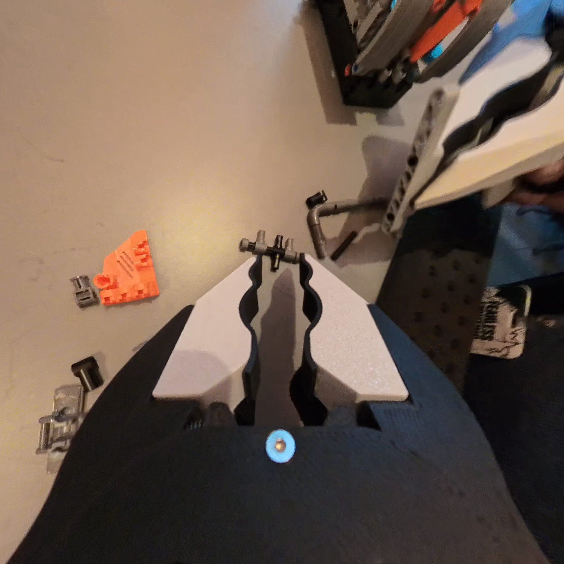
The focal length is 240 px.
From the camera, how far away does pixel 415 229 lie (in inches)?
8.15

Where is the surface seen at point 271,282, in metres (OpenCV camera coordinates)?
(-0.007, 0.000, 0.164)

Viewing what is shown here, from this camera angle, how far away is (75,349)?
12.1 cm

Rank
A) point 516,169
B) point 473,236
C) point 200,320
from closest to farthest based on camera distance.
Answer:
point 200,320 < point 516,169 < point 473,236

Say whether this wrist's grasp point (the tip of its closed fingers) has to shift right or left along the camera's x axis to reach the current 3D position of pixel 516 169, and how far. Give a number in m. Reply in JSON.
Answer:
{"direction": "right", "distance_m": 0.112}

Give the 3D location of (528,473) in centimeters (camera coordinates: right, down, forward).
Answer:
(15.6, 12.2, 15.0)

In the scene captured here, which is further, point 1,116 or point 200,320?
point 1,116

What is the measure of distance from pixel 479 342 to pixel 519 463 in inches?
3.41

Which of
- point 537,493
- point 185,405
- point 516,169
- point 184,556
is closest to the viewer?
point 184,556

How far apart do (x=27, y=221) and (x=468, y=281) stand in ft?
1.02

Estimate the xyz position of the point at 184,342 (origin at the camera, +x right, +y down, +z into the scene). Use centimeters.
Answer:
(-3.2, 2.0, 7.8)

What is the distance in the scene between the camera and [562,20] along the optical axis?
0.394ft

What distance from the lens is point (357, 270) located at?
0.19 meters

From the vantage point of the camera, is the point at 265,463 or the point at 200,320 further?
the point at 200,320

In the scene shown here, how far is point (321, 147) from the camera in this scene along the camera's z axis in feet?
0.63

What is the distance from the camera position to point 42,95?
12.7 centimetres

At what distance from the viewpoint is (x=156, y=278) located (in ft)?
0.45

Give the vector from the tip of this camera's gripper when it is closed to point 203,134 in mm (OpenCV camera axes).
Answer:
(-52, -82, 5)

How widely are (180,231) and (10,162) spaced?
0.275 ft

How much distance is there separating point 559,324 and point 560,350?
23 mm

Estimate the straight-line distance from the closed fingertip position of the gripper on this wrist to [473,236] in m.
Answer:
0.19

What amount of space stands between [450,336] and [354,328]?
0.534ft

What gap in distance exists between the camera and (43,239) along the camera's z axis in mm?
121

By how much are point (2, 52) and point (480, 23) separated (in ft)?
0.94

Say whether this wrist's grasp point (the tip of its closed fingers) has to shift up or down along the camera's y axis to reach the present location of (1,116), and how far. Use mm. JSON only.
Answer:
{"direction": "up", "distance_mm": 68}

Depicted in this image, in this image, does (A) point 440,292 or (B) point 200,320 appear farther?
(A) point 440,292

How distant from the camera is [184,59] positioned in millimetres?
158
